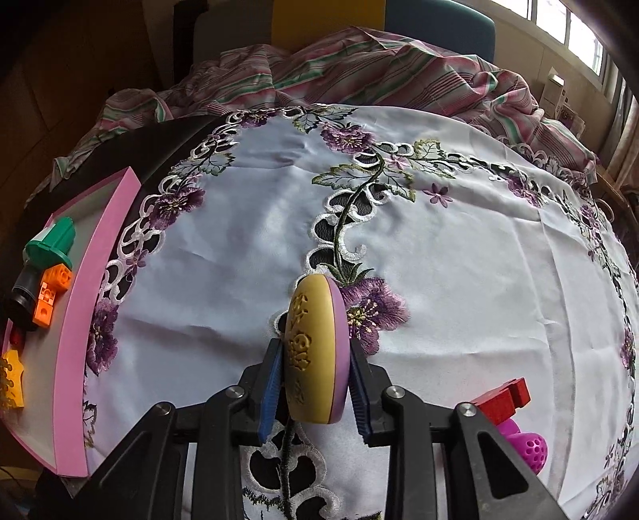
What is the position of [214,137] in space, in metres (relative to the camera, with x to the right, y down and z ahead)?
(-0.131, -0.187, 0.263)

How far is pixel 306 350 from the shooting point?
0.094 metres

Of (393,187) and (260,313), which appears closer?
(260,313)

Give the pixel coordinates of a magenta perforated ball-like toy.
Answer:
(527, 444)

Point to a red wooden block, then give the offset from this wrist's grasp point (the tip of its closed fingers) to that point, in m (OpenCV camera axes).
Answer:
(505, 399), offset (0.095, 0.023, -0.046)

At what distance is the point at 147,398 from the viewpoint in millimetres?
112

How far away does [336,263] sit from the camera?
16.2cm

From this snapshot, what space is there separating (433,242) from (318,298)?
0.120 m

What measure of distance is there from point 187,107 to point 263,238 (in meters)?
0.599

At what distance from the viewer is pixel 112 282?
0.154 metres

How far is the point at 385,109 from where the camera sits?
10.92 inches

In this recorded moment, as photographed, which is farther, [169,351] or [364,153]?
[364,153]

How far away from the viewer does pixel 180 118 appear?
1.162 ft

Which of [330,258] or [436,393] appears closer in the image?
[436,393]

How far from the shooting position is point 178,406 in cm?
11.3

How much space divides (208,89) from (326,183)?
53.8 centimetres

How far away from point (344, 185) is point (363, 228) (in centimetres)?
5.2

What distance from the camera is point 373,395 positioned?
7.6 centimetres

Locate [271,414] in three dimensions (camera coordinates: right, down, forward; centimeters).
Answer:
(-1.5, 4.8, 7.7)
